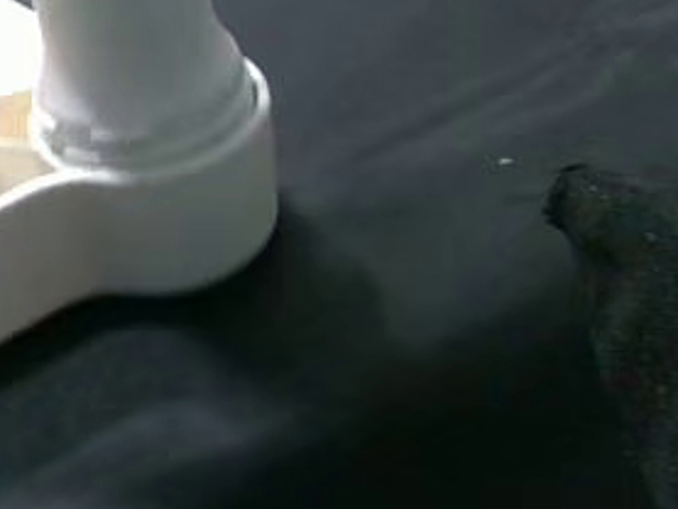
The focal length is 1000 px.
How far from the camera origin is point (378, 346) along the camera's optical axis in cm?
20.0

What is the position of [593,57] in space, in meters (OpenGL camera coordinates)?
(0.068, 0.054, -0.276)

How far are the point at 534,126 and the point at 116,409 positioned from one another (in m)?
0.127

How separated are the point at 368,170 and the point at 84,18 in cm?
8.6

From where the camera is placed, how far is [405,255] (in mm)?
219

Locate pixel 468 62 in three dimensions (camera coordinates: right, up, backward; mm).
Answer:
(36, 54, -280)

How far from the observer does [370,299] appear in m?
0.209

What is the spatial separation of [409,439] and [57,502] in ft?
0.210

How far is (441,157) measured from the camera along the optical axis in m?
0.247

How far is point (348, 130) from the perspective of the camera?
258mm

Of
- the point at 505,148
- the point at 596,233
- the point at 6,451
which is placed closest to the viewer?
the point at 596,233

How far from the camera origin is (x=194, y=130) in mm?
201

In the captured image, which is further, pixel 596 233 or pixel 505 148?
pixel 505 148

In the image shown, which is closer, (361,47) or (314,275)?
(314,275)

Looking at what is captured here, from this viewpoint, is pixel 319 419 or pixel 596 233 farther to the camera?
pixel 319 419

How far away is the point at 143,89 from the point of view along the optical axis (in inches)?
7.61

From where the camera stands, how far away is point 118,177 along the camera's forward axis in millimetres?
199

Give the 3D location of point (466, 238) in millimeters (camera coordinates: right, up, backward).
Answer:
(27, 4, -222)

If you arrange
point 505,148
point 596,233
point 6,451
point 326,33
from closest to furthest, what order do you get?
point 596,233 < point 6,451 < point 505,148 < point 326,33

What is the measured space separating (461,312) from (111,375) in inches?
2.79

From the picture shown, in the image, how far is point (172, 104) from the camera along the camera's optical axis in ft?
0.646

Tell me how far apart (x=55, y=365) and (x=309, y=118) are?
10.0 centimetres

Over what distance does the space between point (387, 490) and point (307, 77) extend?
0.137 meters
